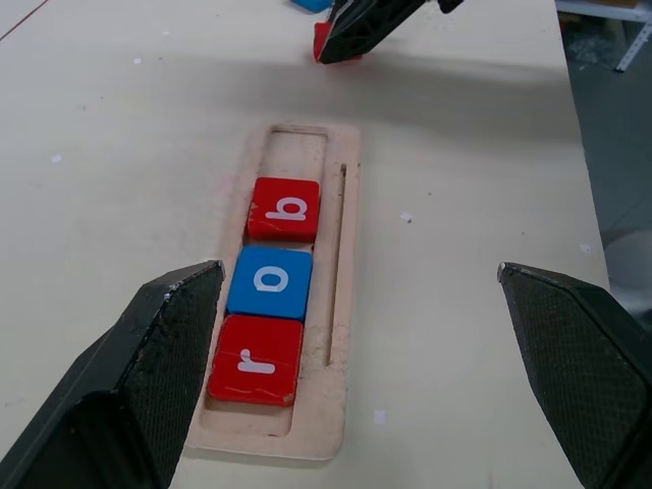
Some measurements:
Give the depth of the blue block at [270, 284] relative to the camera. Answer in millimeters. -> approximately 163 millimeters
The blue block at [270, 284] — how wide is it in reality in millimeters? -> approximately 31 millimeters
